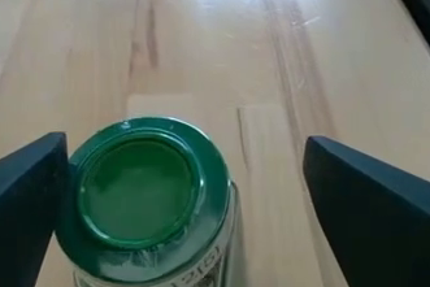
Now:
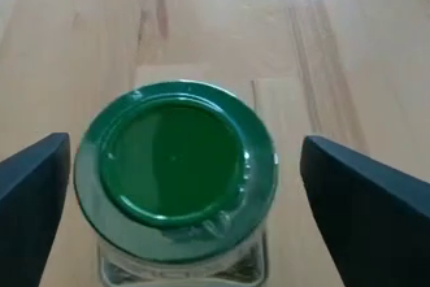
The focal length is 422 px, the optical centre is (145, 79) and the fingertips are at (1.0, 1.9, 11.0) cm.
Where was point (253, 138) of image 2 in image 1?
[208, 169]
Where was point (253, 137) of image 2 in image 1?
[209, 168]
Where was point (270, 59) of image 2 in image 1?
[255, 86]
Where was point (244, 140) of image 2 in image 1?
[201, 171]
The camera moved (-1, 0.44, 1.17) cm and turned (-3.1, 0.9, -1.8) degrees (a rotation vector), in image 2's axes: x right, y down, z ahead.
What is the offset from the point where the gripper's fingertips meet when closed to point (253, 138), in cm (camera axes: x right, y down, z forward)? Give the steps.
Same point in image 1: (208, 169)
Lens distortion: small
Without the rotation = (208, 169) rotated by (3.1, -0.9, 1.8) degrees = (198, 147)
Disparity in x = 198 - 253 = -55 px
Pixels from centre = 198 - 145 = 53 px
Depth = (focal length × move right - pixels from centre × move ahead) / disparity = (422 × (-1) - 53 × 1.17) / (-55) = (-422 - 62.01) / (-55) = -484.01 / (-55) = 8.8 cm
Right of the camera = (x - centre x) × depth / focal length = (253 - 145) × 8.8 / 422 = 2.3 cm
Down from the camera = (y - centre y) × depth / focal length = (138 - 79) × 8.8 / 422 = 1.2 cm
Offset = (right, down, depth) - fingertips = (2.3, 1.2, 8.8) - (1.0, 1.9, 11.0) = (1.3, -0.7, -2.2) cm
Would the fingertips close on that exact spot? maybe
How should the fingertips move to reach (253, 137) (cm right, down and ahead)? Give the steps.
Same point in image 1: (209, 168)
Lens distortion: small
Without the rotation = (209, 168) rotated by (3.1, -0.9, 1.8) degrees = (199, 146)
Disparity in x = 199 - 253 = -54 px
Pixels from centre = 199 - 145 = 54 px
Depth = (focal length × move right - pixels from centre × move ahead) / disparity = (422 × (-1) - 54 × 1.17) / (-54) = (-422 - 63.18) / (-54) = -485.18 / (-54) = 9.0 cm
Right of the camera = (x - centre x) × depth / focal length = (253 - 145) × 9.0 / 422 = 2.3 cm
Down from the camera = (y - centre y) × depth / focal length = (137 - 79) × 9.0 / 422 = 1.2 cm
Offset = (right, down, depth) - fingertips = (2.3, 1.2, 9.0) - (1.0, 1.9, 11.0) = (1.3, -0.7, -2.0) cm
Would the fingertips close on that exact spot? maybe
